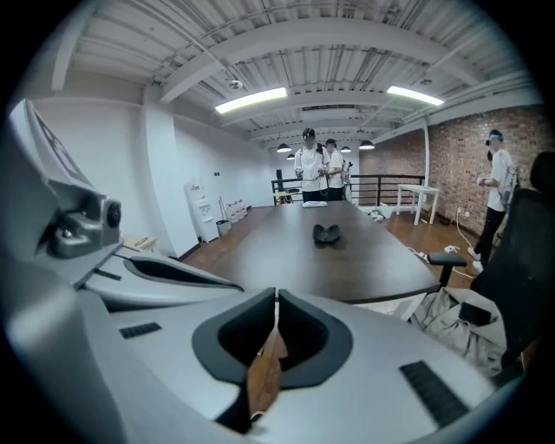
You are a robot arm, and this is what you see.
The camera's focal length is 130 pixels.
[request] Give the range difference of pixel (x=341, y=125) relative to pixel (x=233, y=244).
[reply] 1.34 m.
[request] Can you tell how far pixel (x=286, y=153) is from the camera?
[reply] 5.75 m.
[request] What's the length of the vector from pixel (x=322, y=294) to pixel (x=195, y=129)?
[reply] 3.54 m.
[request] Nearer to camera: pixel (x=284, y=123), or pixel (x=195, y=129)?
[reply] Pixel (x=195, y=129).
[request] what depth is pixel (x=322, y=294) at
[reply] 0.33 m.
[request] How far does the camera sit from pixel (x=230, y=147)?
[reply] 3.59 m.
